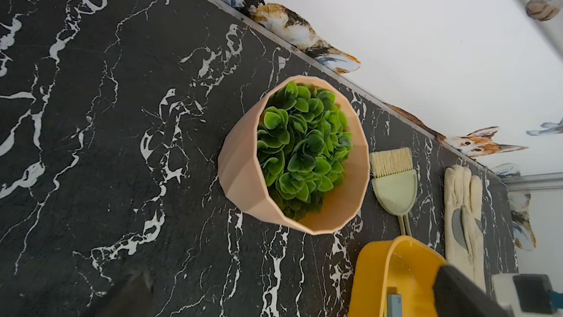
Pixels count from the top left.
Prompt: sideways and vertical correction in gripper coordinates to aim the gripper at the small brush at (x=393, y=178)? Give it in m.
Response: 0.167 right and 0.224 down

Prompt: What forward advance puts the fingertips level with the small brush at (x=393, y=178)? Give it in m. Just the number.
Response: 0.339

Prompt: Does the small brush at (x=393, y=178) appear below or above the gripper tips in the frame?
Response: above

